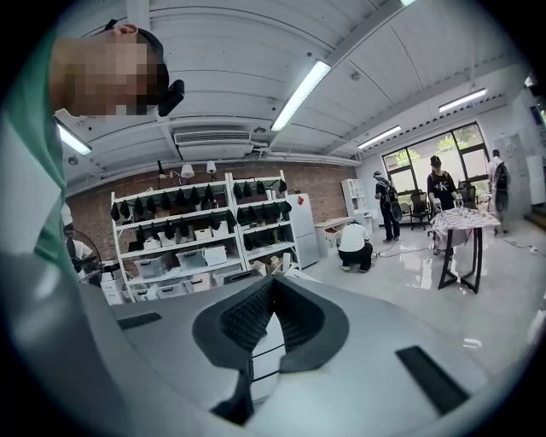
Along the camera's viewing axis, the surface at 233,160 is 266 centimeters out.
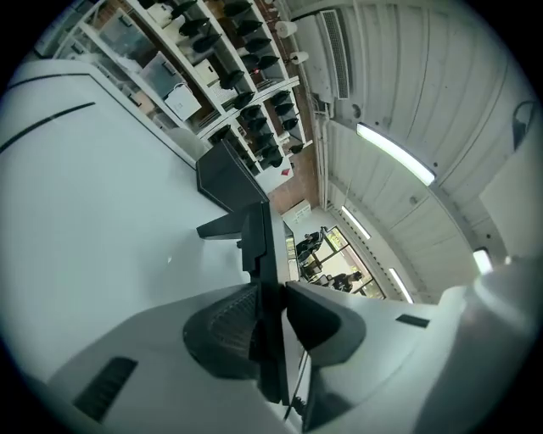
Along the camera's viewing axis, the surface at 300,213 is 505 centimeters out.
